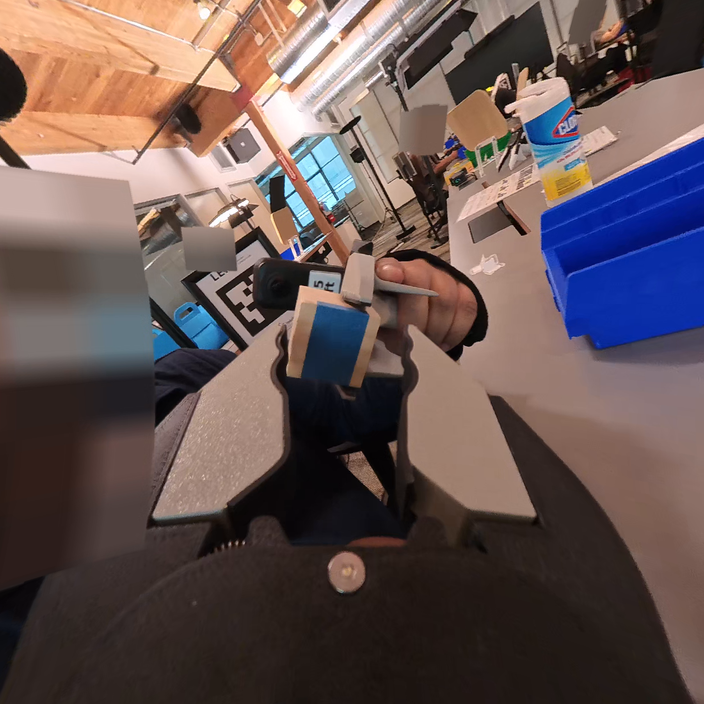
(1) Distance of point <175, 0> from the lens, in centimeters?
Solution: 308.8 cm
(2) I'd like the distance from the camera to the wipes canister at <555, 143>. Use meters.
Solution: 0.642 m
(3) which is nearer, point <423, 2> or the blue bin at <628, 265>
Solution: the blue bin at <628, 265>
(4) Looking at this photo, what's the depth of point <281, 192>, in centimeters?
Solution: 231.2 cm
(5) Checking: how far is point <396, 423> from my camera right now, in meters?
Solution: 0.493 m
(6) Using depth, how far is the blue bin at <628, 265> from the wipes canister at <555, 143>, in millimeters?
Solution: 532 mm
